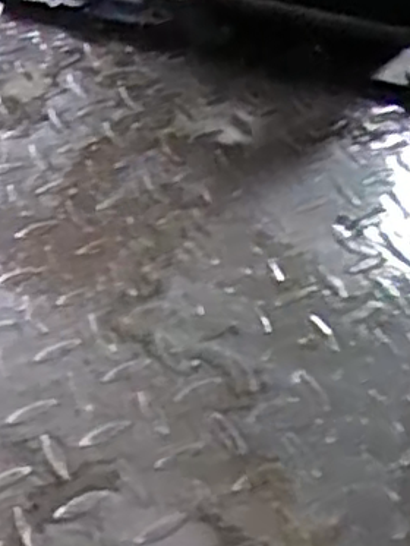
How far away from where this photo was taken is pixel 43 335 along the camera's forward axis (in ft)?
1.786

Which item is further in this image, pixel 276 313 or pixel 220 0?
pixel 220 0

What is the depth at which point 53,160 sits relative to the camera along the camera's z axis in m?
0.638

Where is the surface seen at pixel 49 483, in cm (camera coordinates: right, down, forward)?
(-8.2, 11.0, 48.7)

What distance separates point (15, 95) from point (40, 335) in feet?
0.716

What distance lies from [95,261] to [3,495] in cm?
16.5

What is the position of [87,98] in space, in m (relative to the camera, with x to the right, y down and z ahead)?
(-0.088, -0.130, 0.678)

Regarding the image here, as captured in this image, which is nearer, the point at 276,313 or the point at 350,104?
the point at 276,313

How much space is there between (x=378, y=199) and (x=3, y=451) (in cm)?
31.1

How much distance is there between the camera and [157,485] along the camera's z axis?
1.624 ft

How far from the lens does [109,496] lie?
486mm

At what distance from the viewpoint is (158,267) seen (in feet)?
1.924

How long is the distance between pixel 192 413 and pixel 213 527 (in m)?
0.065

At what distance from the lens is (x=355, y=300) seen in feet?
1.955

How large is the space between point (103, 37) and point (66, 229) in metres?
0.202

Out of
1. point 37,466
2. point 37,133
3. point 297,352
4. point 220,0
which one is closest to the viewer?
point 37,466

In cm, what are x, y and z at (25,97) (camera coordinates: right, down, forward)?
(-13.4, -13.1, 67.5)

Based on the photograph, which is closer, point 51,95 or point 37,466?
point 37,466

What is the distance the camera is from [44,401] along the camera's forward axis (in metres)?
0.517

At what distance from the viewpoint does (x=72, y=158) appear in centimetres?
64.1

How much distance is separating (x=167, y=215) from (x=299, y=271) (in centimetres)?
9.4

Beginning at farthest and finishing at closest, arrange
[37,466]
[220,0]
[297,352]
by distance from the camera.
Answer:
1. [220,0]
2. [297,352]
3. [37,466]

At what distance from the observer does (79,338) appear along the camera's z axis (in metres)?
0.545
